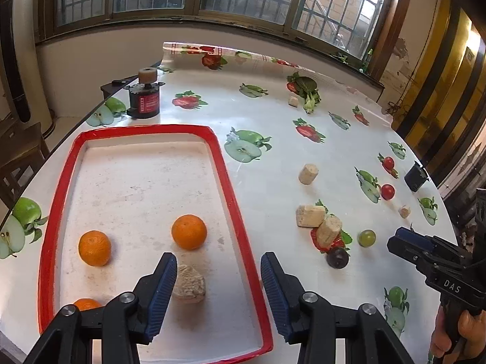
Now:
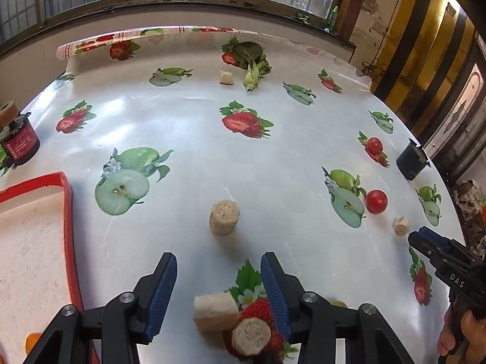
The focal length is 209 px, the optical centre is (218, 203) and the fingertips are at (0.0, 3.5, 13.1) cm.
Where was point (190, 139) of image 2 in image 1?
[280, 134]
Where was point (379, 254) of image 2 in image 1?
[390, 222]
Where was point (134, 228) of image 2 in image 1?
[256, 171]
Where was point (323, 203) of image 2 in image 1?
[356, 185]
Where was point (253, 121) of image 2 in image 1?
[313, 133]
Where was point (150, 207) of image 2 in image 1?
[264, 163]
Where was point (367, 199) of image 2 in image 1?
[382, 189]
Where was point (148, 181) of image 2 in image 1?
[260, 149]
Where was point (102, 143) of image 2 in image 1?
[221, 122]
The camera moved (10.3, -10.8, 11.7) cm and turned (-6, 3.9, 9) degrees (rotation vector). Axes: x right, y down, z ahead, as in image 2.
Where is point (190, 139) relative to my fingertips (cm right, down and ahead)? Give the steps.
Match in image 1: (280, 134)
Lens distortion: too large to triangulate
Depth by eye ~ 24.9 cm
Right of the camera ~ -3.4 cm
Down from the camera ~ -8.0 cm
From the fingertips = (right, down, depth) - fingertips = (-3.4, -8.0, 24.9) - (0.0, 3.5, 13.1) = (-3.4, -11.5, 11.8) cm
Between the fingers? no
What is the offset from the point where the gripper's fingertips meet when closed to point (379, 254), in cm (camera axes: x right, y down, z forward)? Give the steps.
Match in image 1: (390, 222)
Lens distortion: too large to triangulate
Depth by eye ~ 19.6 cm
Right of the camera ~ 20.1 cm
Down from the camera ~ 6.3 cm
From the fingertips = (right, down, depth) - fingertips = (20.1, 6.3, 19.6) - (0.0, 3.5, 13.1) = (20.1, 2.8, 6.5) cm
Between the fingers? no
